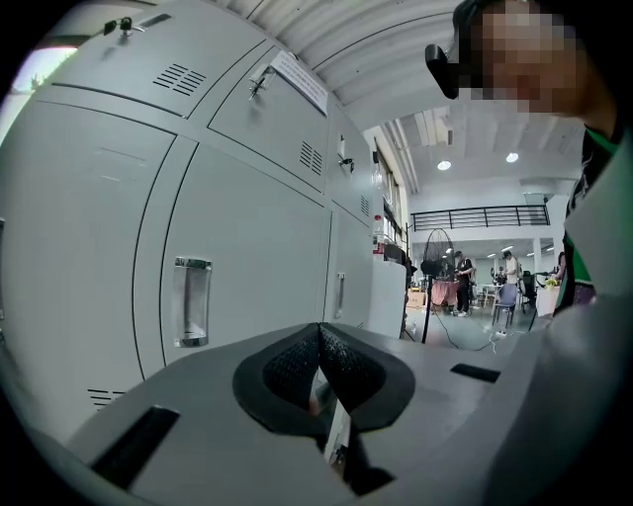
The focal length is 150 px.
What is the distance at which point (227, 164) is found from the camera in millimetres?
174

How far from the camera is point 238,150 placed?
7.25 inches

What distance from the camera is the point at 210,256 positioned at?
161 mm

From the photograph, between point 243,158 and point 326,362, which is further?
point 243,158

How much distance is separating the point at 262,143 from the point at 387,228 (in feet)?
12.65

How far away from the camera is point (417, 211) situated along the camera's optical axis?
17.568ft

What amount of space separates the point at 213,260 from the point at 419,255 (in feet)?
21.45

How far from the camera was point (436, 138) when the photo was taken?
3086mm

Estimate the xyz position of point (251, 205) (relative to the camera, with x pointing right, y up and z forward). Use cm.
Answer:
(-9.4, 6.9, 20.5)

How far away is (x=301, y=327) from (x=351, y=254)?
0.35 metres

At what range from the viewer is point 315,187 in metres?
0.31

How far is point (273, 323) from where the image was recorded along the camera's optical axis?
0.740ft

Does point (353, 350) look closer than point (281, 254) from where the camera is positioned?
Yes

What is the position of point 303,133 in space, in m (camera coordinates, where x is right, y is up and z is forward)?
(-0.028, 0.268, 0.287)

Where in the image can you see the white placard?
[299,82]

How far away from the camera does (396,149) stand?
3.73 metres

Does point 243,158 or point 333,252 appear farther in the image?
point 333,252

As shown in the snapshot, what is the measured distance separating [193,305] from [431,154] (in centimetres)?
632.5
